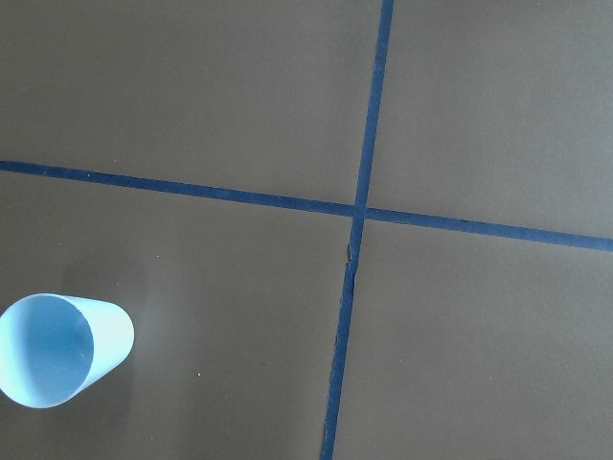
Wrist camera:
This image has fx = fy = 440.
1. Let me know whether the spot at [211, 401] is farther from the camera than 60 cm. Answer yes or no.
no
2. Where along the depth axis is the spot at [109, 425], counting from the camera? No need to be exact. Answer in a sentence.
The camera is separated from the spot at [109, 425] by 38 cm.
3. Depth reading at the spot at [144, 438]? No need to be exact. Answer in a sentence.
As far as I can tell, the spot at [144, 438] is 37 cm from the camera.
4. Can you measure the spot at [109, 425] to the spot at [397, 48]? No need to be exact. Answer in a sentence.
A straight line from the spot at [109, 425] to the spot at [397, 48] would be 41 cm long.
